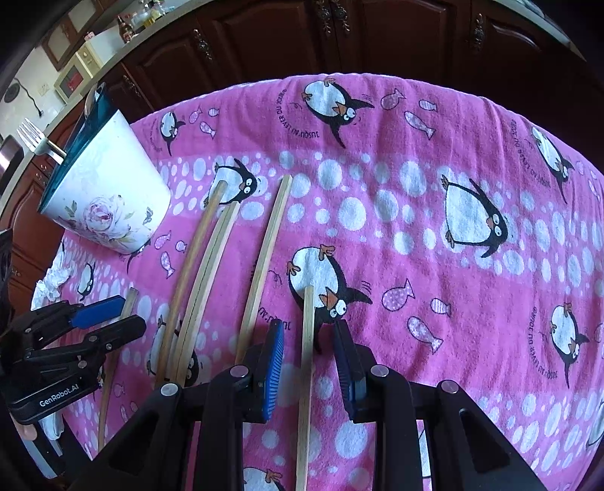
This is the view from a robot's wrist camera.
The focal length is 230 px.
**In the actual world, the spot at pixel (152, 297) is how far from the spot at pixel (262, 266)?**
around 10.1 centimetres

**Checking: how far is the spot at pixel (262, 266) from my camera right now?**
around 14.3 centimetres

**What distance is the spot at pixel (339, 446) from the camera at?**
around 9.5 centimetres

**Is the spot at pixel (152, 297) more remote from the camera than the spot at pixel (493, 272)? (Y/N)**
Y

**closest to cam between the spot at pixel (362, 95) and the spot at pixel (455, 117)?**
the spot at pixel (455, 117)

